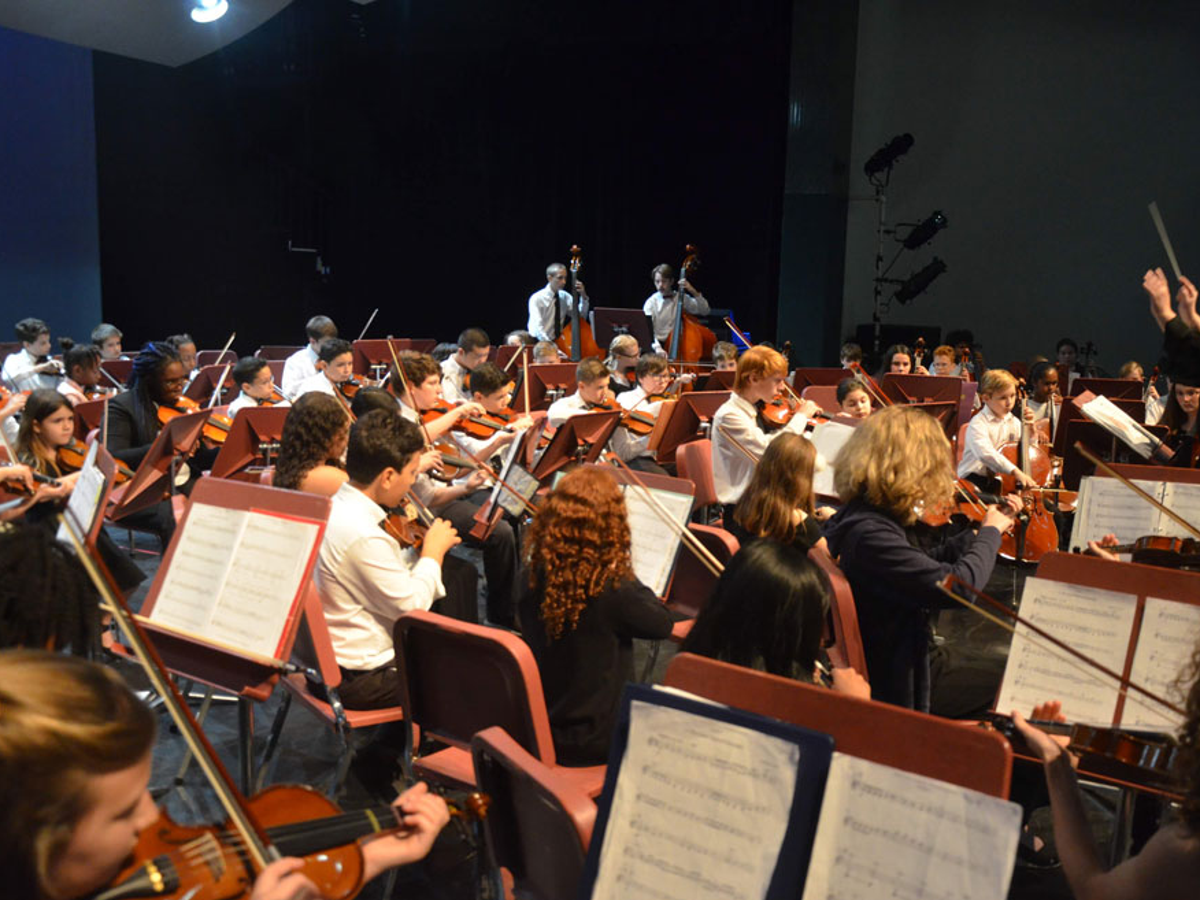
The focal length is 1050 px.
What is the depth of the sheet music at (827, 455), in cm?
460.2
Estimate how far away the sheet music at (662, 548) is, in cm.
336.7
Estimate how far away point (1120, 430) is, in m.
3.63
